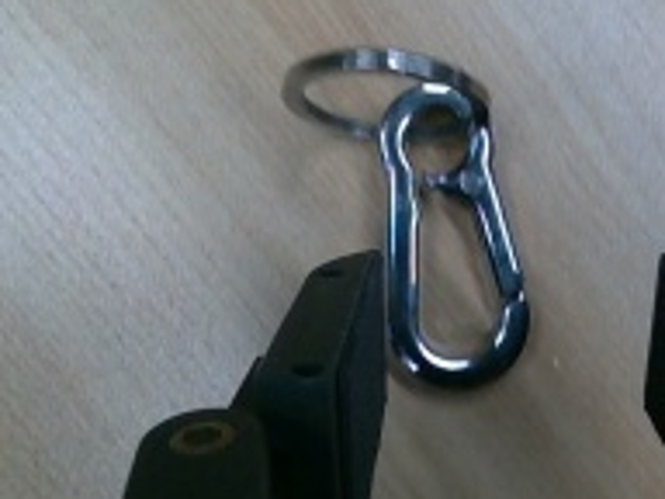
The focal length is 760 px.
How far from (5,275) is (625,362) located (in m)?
0.101

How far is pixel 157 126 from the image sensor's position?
0.417ft

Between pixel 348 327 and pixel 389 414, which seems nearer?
pixel 348 327

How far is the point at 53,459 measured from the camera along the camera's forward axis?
12.7 cm

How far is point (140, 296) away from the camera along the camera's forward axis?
12.6cm

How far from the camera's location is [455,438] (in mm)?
122

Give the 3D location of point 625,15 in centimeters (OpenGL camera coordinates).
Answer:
(4.9, 3.9, -12.2)

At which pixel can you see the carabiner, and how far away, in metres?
(451, 244), 0.123 metres

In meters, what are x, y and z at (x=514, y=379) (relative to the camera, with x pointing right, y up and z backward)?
(0.030, -0.022, -0.121)

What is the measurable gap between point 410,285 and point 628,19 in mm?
58

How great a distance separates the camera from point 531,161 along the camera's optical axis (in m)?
0.122

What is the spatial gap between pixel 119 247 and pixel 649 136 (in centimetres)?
8.9

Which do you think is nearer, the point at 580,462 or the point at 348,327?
the point at 348,327

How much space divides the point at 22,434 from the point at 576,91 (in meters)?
0.105

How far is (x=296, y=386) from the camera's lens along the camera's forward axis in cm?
7.3

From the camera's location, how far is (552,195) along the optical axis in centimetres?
12.2

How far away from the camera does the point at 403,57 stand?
0.124 m

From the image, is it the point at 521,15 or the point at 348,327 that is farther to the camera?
the point at 521,15
